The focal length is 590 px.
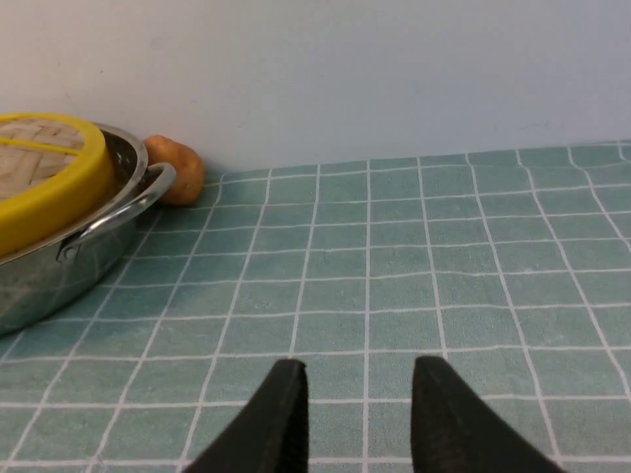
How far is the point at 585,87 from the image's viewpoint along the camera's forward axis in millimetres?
473

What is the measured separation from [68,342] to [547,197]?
0.342 metres

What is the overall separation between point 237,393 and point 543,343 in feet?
0.538

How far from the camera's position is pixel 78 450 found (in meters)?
0.296

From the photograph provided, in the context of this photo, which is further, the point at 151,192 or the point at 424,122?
the point at 424,122

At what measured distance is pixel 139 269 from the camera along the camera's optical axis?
16.83 inches

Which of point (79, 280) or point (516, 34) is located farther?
point (516, 34)

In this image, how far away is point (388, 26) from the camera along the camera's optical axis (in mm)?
456

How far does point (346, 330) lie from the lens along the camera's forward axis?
0.344m

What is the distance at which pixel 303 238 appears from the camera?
1.421 feet

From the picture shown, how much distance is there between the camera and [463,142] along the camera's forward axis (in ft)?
1.668

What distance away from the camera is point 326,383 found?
12.25 inches

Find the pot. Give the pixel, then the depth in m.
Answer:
(22,289), 0.347 m

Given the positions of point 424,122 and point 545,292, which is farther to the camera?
point 424,122

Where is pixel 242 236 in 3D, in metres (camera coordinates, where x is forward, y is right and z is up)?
(0.446, -0.055, 0.000)

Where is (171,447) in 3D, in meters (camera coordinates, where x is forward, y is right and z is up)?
(0.290, -0.070, -0.102)

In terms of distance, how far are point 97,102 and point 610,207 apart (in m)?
0.415

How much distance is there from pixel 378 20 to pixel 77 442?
35.0cm
